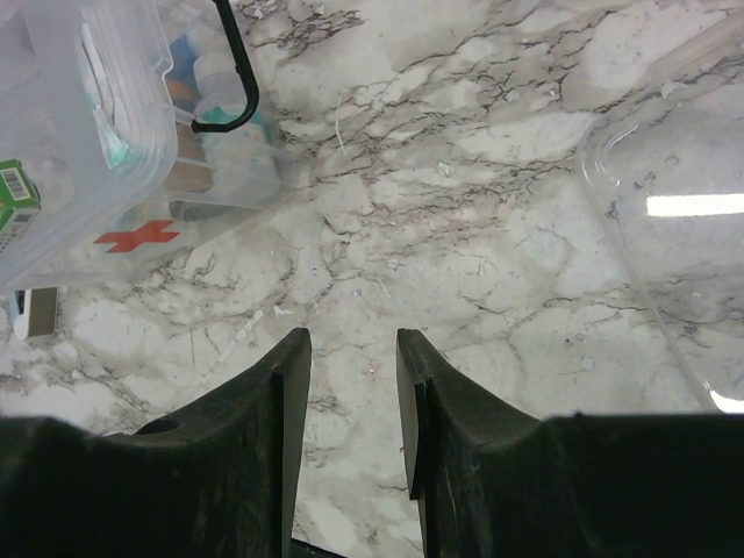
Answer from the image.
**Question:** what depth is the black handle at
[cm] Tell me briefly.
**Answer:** 25.4 cm from the camera.

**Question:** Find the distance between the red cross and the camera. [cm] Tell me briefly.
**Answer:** Close to 32.2 cm.

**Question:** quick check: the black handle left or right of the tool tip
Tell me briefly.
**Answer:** My answer: left.

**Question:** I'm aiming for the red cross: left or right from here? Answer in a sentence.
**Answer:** I'm going with left.

